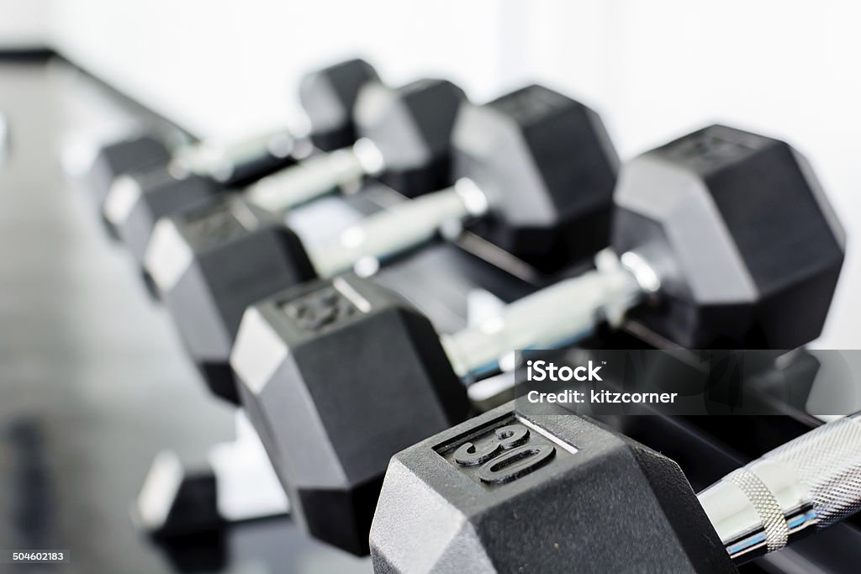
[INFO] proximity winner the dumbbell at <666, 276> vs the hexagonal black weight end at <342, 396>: the hexagonal black weight end
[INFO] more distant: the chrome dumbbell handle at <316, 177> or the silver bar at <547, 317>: the chrome dumbbell handle
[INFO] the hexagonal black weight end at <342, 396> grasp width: 4.4 inches
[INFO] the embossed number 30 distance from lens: 18.7 inches
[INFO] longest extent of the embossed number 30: 1.3 inches
